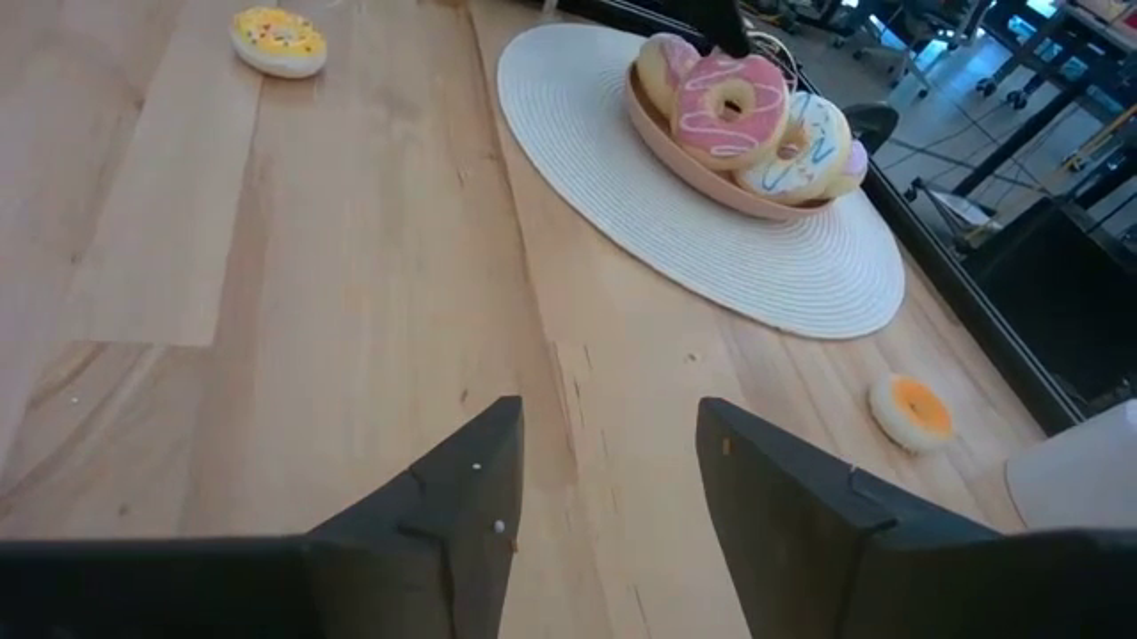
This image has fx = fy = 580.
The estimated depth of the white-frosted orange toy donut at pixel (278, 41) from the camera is 12.3 inches.
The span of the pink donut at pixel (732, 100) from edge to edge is 3.0 inches.
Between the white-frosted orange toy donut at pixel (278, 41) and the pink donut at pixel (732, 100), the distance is 11.4 inches.
